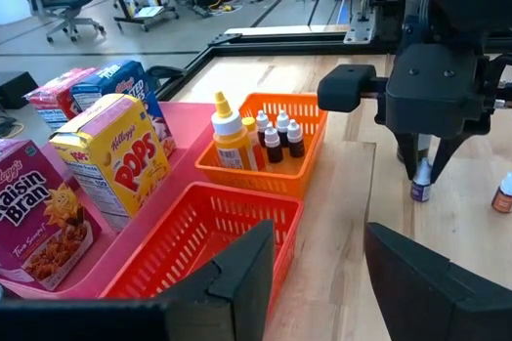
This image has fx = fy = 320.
In the photo, the orange basket at column 282, row 180 is found to the left of the gripper.
Relative to the end effector, the pink tray at column 187, row 116 falls on the left.
The fingertips would come level with the orange basket at column 282, row 180 after a forward move of 17.5 centimetres.
Projected onto the approach axis, the distance from the fingertips to the pink tray at column 187, row 116 comes to 31.2 centimetres.
